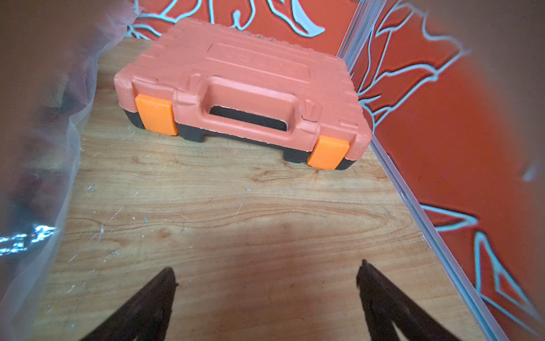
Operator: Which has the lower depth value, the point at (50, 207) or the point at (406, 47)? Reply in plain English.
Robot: The point at (50, 207) is nearer the lens.
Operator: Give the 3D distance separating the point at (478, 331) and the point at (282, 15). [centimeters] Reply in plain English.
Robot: Approximately 48.9 cm.
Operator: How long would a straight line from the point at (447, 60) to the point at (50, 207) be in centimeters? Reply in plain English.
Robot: About 46.3 cm, straight-line.
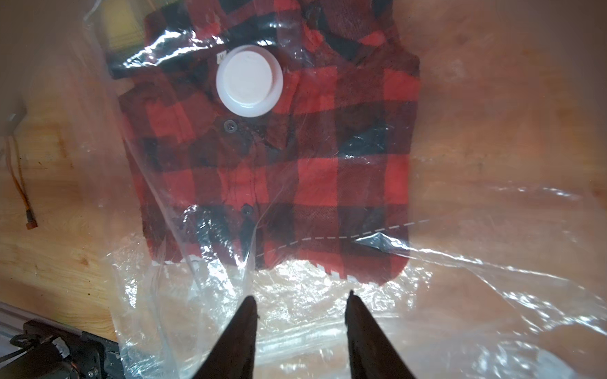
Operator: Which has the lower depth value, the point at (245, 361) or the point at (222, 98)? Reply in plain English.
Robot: The point at (245, 361) is nearer the lens.
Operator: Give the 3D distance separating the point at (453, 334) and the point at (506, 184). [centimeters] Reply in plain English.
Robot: Approximately 13.8 cm.
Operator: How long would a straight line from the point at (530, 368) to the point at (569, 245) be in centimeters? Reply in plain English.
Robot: About 10.6 cm, straight-line.
